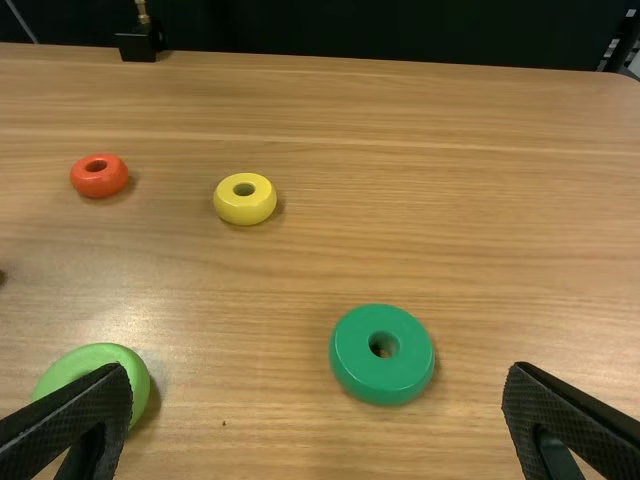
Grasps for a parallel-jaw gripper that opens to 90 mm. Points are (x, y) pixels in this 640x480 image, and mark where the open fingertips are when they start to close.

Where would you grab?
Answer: [[202, 209], [289, 201]]

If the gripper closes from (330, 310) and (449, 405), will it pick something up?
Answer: Yes

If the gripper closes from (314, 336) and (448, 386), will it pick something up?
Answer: Yes

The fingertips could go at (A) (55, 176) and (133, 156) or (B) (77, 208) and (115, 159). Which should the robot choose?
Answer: B

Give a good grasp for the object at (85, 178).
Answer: [[60, 195], [142, 171]]

